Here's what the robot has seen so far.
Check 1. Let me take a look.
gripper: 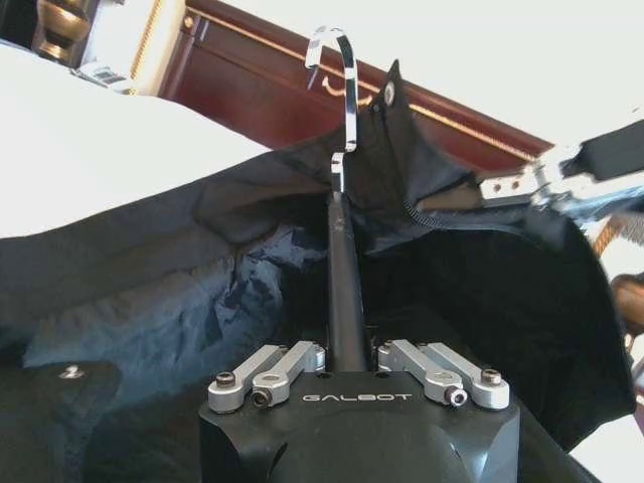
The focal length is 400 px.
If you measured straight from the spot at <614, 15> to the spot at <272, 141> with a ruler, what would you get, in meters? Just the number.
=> 1.45
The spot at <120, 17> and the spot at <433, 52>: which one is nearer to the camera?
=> spot at <433, 52>
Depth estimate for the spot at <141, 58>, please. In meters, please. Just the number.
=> 2.09
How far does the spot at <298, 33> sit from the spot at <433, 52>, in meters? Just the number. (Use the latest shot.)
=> 0.63
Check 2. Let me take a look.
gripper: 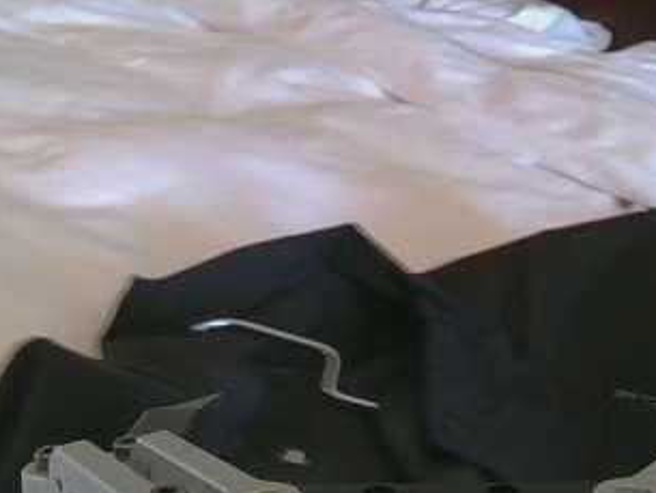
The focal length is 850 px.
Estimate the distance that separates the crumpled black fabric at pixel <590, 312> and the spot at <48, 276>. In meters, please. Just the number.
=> 0.28
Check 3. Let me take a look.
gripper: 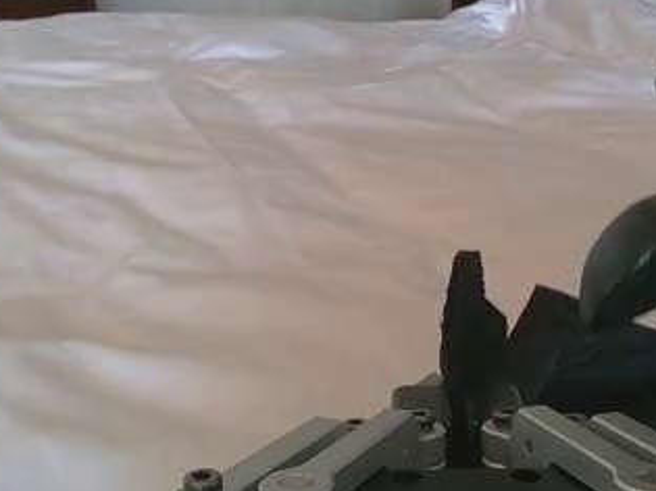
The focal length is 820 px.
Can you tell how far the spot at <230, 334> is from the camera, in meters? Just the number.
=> 0.45
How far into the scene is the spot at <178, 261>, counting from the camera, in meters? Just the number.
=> 0.53
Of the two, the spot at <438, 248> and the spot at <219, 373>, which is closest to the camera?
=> spot at <219, 373>
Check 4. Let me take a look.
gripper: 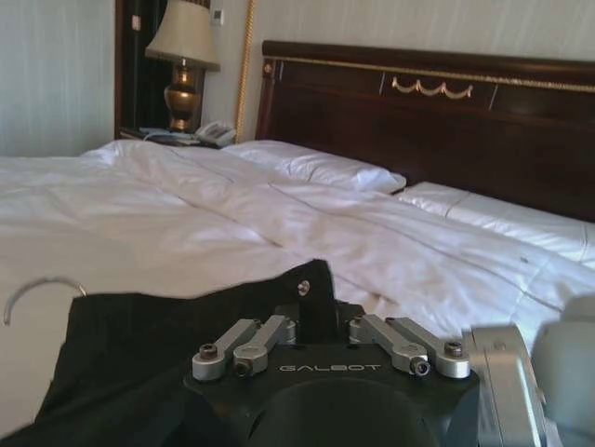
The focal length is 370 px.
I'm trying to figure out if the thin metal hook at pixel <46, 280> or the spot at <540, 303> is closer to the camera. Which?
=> thin metal hook at pixel <46, 280>
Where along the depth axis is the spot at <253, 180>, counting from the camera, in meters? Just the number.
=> 1.14
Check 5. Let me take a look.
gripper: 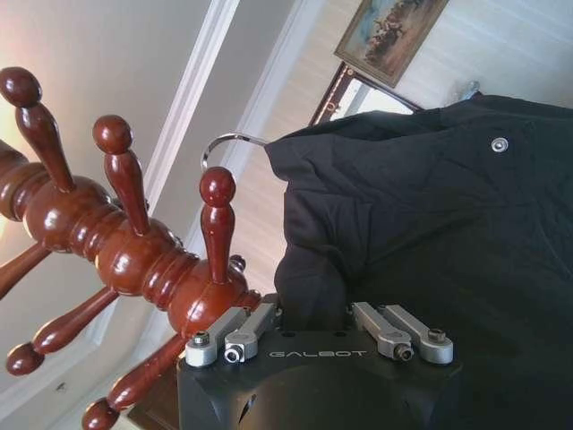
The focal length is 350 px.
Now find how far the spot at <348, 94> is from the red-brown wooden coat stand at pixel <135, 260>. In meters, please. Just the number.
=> 3.10
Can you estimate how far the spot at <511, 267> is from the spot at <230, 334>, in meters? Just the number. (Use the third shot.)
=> 0.19
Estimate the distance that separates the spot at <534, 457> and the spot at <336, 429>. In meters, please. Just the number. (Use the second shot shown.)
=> 0.09
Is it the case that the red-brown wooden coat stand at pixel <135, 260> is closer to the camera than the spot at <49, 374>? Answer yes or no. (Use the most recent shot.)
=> yes
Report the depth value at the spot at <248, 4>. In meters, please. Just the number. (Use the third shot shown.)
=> 3.35
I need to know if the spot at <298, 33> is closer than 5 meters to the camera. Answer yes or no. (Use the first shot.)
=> yes
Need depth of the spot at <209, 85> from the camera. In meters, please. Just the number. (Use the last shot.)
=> 2.54
